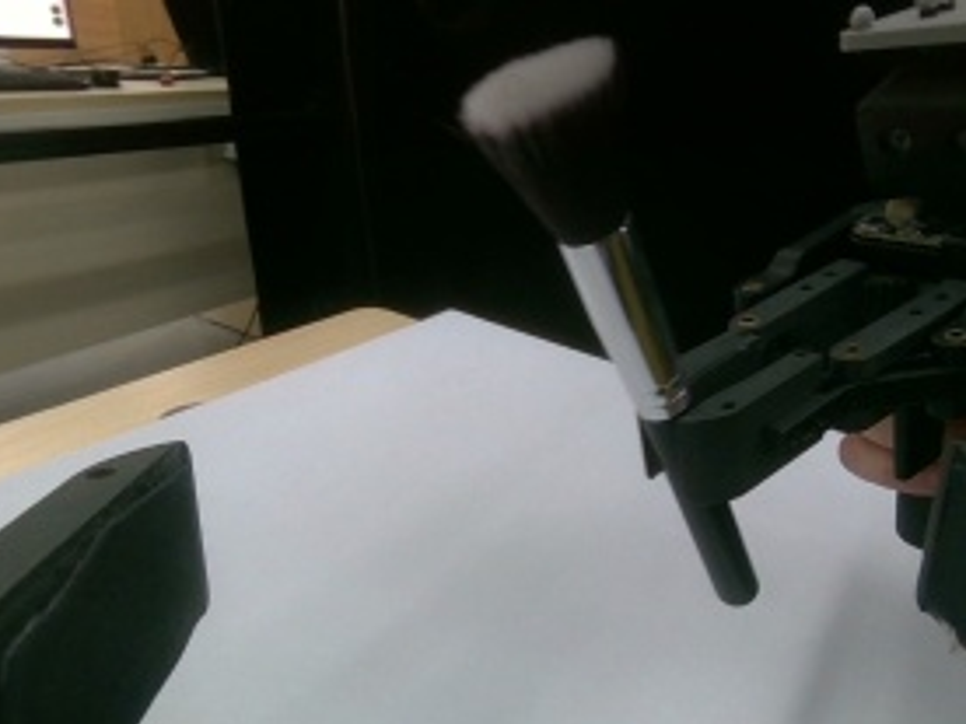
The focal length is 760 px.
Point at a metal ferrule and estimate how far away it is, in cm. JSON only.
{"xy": [610, 271], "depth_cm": 14.2}
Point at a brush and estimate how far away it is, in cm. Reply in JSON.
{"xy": [540, 113], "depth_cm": 12.1}
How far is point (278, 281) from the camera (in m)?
1.45
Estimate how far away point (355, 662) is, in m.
0.30
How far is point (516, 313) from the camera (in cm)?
129.0
